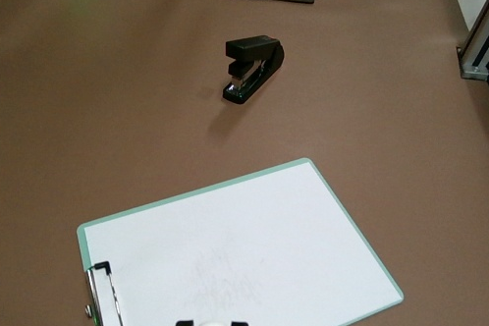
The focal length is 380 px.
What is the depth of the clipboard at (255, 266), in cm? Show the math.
True size ≈ 30.8 cm
Edge pixels: (93, 315), (362, 235)
Size in the image = √((362 − 93)² + (315 − 235)²) = 281 px
Distance from the camera = focal length × true size ÷ size in the image = 380 × 30.8 ÷ 281 = 41.7 cm
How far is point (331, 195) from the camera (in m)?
0.481
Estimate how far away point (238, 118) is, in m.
0.567
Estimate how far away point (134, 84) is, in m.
0.611
